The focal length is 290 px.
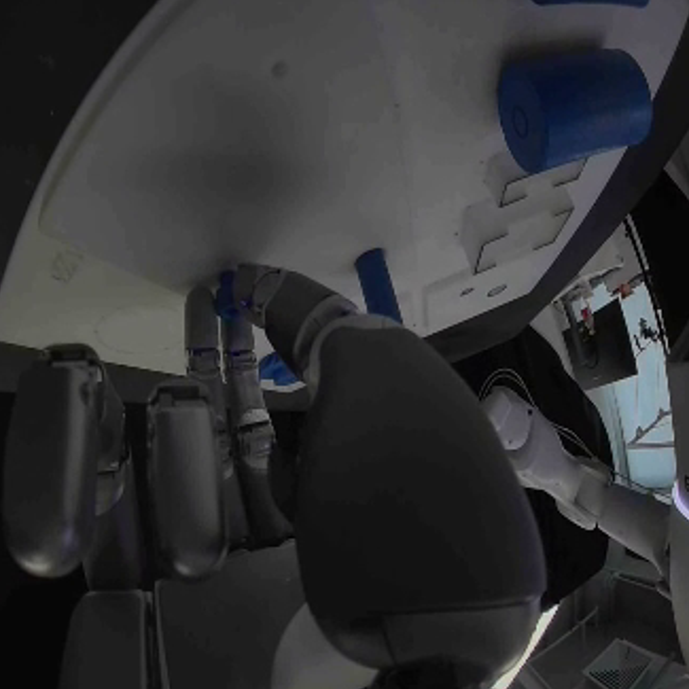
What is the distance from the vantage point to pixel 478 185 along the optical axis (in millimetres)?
142

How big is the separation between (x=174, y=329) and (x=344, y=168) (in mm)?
141

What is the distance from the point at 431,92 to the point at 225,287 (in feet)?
0.340

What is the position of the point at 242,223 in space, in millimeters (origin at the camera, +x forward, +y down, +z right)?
(98, -37, -37)

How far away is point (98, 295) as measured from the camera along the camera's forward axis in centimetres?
11.0

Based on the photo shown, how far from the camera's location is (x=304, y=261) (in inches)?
5.26

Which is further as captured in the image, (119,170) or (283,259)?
(283,259)

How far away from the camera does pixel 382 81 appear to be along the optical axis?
7.0 cm

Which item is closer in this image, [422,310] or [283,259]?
[283,259]

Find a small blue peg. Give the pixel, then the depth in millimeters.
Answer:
[225, 289], 117 millimeters

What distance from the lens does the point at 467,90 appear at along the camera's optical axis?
0.090m

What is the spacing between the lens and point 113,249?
0.078 m

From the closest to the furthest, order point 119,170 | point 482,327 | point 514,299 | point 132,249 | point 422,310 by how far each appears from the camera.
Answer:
point 119,170 → point 132,249 → point 422,310 → point 514,299 → point 482,327

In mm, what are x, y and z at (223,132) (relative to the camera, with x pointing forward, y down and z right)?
(65, -47, -31)

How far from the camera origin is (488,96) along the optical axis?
9.3cm

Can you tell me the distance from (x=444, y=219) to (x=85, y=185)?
16.9 cm

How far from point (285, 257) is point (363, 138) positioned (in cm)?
5.7

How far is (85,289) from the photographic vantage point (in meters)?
0.101
